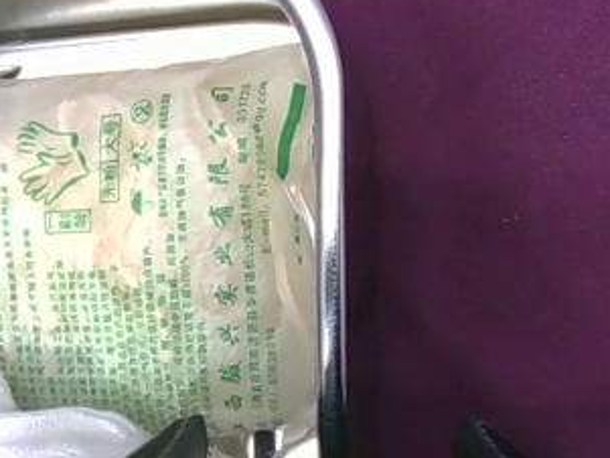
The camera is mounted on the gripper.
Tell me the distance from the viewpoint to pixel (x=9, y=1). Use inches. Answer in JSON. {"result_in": 7.1}
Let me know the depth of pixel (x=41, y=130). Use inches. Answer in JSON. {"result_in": 6.6}
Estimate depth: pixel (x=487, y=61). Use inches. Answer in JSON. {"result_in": 6.4}
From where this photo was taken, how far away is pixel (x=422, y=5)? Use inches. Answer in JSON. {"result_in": 6.6}
